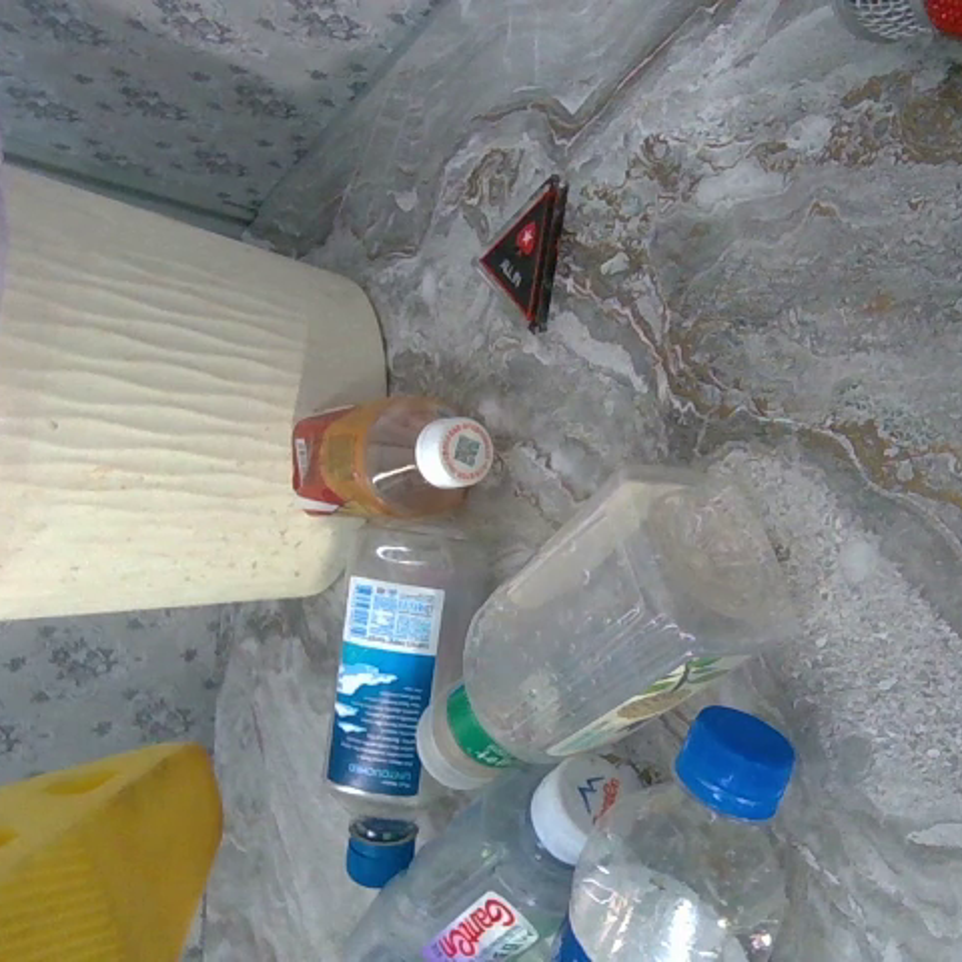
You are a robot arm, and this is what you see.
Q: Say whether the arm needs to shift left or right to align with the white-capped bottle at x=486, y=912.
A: Left!
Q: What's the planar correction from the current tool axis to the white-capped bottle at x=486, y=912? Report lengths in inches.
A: It's 1.5 inches to the left and 6.7 inches down in the gripper's frame.
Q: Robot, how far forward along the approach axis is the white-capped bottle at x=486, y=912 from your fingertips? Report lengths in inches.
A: 4.2 inches along the approach axis.
